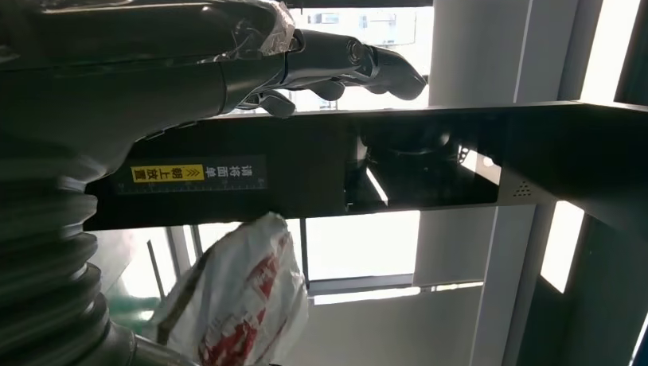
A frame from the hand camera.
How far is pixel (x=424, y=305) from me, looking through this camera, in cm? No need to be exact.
282 cm.
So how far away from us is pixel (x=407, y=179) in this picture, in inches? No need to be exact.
18 in.
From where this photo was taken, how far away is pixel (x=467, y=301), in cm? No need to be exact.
280 cm.
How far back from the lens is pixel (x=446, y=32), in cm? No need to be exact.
223 cm.
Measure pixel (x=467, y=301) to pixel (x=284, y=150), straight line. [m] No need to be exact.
2.86 m.
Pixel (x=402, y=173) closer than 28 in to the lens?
Yes.
